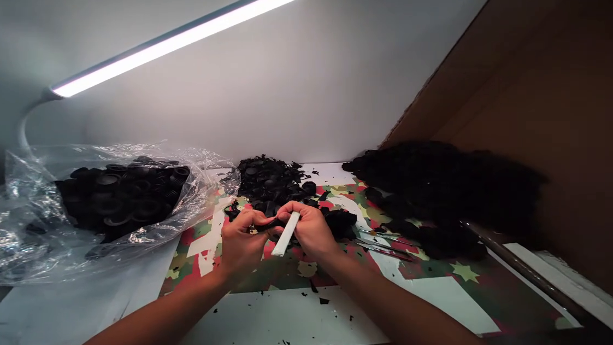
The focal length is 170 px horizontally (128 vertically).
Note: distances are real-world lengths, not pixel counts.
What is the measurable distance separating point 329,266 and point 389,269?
168mm

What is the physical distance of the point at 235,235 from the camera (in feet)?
0.773

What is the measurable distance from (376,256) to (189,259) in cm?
36.2

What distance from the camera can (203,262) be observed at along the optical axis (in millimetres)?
301

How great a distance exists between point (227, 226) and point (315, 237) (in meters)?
0.130

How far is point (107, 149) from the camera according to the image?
0.898 feet

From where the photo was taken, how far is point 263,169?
1.602 ft

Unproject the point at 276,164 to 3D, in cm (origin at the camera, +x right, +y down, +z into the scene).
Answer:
(-9.5, -3.3, 52.2)

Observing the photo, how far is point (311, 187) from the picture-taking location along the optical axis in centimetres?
47.7

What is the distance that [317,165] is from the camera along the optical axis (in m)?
0.608

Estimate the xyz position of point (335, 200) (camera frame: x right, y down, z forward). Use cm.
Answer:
(7.2, 9.8, 48.7)

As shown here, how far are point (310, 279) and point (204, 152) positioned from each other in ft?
1.366

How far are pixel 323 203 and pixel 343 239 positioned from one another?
119 millimetres

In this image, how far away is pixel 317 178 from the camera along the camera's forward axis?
551 mm

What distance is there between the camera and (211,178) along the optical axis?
40.4cm

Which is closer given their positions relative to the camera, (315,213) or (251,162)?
(315,213)

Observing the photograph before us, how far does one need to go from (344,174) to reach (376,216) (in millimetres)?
185

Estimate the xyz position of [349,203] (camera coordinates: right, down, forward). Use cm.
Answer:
(10.6, 10.6, 48.5)

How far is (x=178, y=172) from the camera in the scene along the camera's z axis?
352 millimetres

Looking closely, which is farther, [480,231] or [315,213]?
[480,231]
